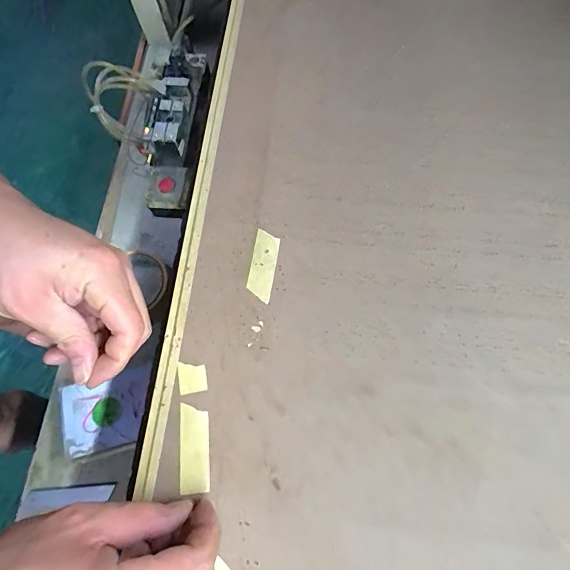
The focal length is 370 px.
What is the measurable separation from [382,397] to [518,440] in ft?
0.31

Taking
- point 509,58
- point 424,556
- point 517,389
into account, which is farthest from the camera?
point 509,58

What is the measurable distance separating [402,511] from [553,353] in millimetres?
158

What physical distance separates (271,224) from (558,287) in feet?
0.76

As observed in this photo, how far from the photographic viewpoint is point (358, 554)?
0.781 feet

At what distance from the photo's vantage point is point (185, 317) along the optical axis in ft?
0.95

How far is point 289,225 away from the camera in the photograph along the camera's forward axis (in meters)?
0.32

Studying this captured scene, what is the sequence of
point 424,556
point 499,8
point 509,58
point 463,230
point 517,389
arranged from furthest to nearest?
point 509,58
point 499,8
point 463,230
point 517,389
point 424,556

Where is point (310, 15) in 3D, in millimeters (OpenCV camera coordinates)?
(26, -274, 381)

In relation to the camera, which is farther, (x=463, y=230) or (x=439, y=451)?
(x=463, y=230)

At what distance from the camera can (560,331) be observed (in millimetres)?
281

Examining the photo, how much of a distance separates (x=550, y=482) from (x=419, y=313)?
13.6 centimetres

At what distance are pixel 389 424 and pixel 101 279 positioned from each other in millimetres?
213

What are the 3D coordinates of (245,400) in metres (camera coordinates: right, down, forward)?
(-0.029, 0.084, 0.271)

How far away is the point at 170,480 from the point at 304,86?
352mm

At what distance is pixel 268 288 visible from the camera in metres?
0.29

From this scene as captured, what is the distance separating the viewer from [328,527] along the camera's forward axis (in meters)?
0.24

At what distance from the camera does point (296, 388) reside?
0.27 metres

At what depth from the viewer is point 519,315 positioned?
285mm

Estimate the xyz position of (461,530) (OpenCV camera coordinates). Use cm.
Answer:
(11.3, 15.7, 24.0)

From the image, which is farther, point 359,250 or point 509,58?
point 509,58

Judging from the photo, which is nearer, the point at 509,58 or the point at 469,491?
the point at 469,491

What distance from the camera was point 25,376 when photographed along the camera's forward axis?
1.17 meters
